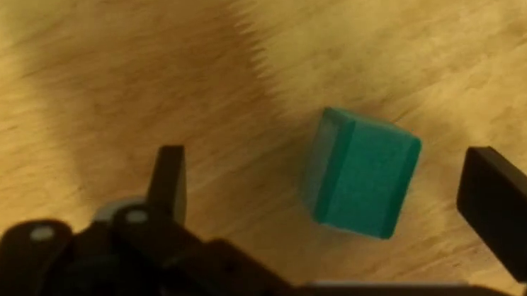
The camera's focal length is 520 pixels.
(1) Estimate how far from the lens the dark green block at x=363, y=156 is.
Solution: 6.1 in from the camera.
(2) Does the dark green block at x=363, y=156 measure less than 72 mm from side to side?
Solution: yes
